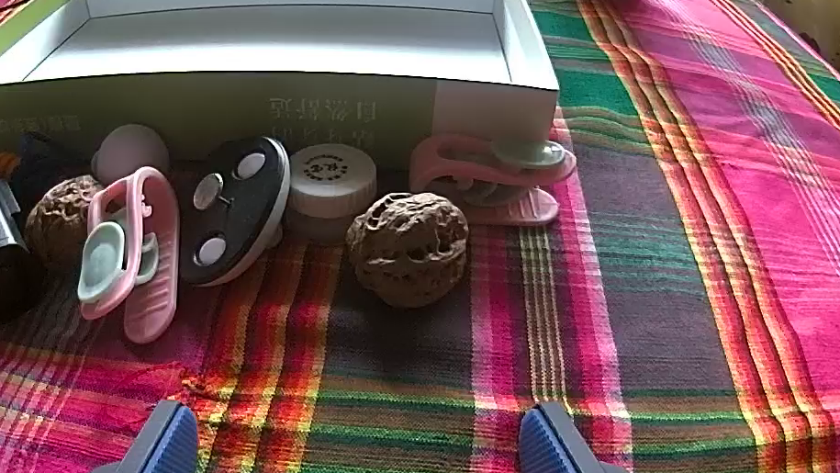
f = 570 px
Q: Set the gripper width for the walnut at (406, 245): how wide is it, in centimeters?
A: Approx. 2.9 centimeters.
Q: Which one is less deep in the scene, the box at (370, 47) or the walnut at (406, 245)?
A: The walnut.
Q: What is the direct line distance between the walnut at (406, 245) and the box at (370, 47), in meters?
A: Approx. 0.146 meters.
